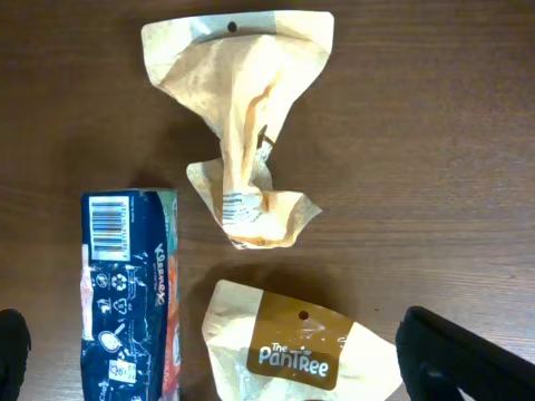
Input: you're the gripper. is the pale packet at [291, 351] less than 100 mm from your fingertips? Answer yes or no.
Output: no
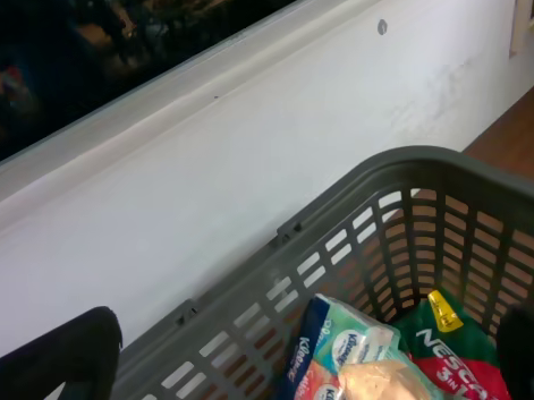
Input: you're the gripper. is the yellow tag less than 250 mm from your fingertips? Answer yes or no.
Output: no
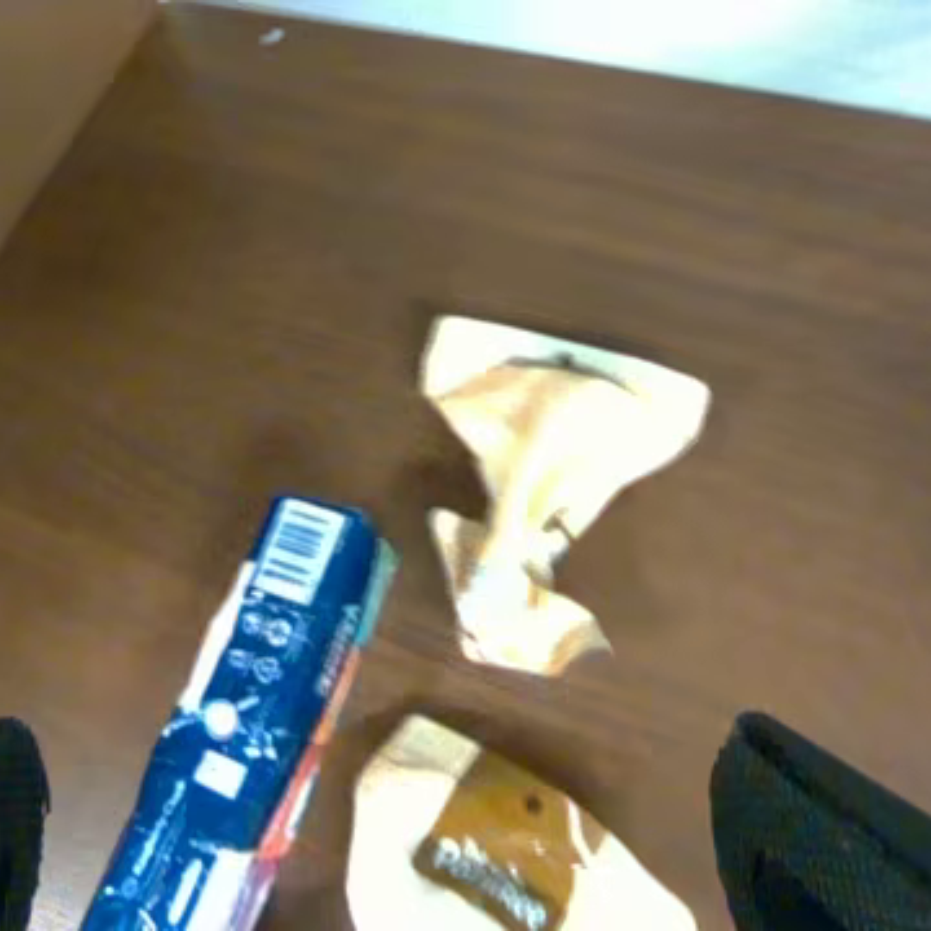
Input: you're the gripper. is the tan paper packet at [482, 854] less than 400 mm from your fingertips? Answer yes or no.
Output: yes
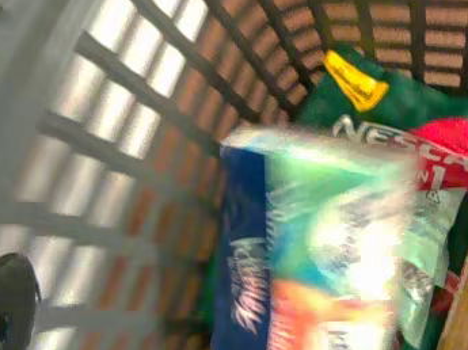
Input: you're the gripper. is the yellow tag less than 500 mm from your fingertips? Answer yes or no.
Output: yes
